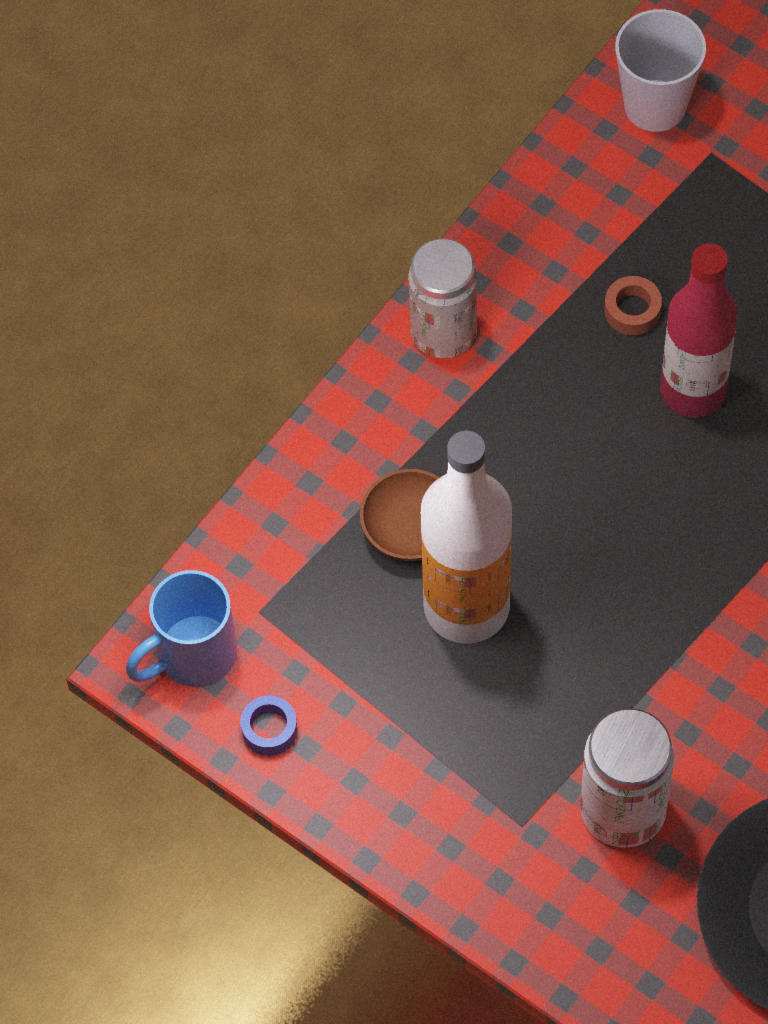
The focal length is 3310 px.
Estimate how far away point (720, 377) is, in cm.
293.8
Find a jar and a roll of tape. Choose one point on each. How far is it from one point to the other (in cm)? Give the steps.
Jar: pixel (443, 298), depth ~ 292.6 cm
Roll of tape: pixel (638, 290), depth ~ 303.9 cm
Difference in the image plane ~ 18.2 cm
Depth difference = 303.9 - 292.6 = 11.3 cm
Distance = sqrt(difference in the image plane**2 + depth difference**2) = sqrt(18.2**2 + 11.3**2) = 21.4 cm
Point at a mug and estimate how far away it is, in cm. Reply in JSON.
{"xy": [188, 631], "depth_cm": 290.7}
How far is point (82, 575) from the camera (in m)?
3.938
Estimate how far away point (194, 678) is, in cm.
287.1
